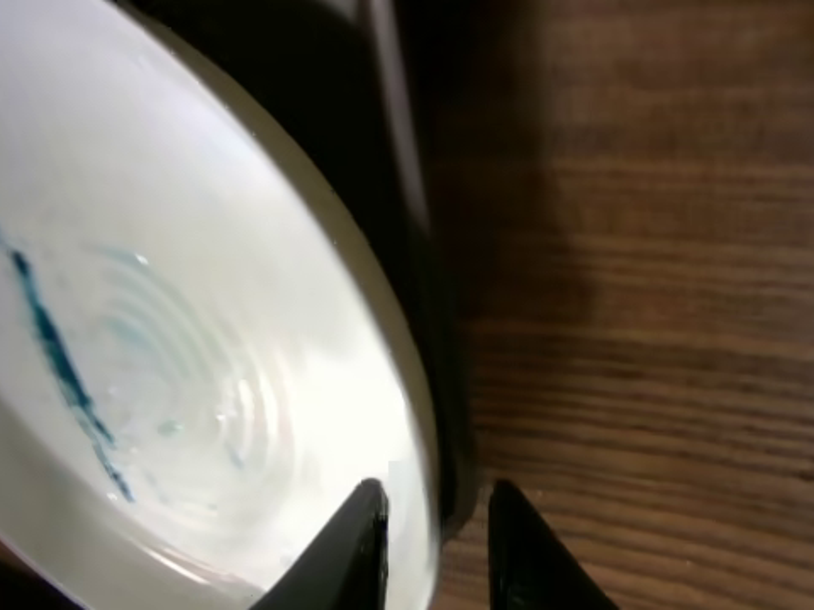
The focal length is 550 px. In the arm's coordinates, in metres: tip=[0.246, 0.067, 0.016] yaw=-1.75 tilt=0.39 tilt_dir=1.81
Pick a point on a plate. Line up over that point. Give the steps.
Plate: at (161, 373)
Spot straight below the gripper: (486, 394)
Gap right in the image ≈ -0.080 m
Gap up in the image ≈ -0.008 m, after correcting for the viewing angle (in raw pixels, the point is above the landing spot)
Image right, in the arm's axes = (cos(yaw), sin(yaw)) = (cos(-1.75), sin(-1.75)) = (-0.178, -0.984)
Image up, in the arm's axes = (-sin(yaw), cos(yaw)) = (0.984, -0.178)
Move = gap right · image right + gap up · image up = -0.080 · (-0.178, -0.984) + (-0.008) · (0.984, -0.178) = (0.006, 0.080) m
Goal = tip + move = (0.246, 0.067) + (0.006, 0.080) = (0.252, 0.147) m
Distance to move = √(0.006² + 0.080²) = 0.080 m
Lined up already (within 0.02 m)? 0.080 ≥ 0.02, so no
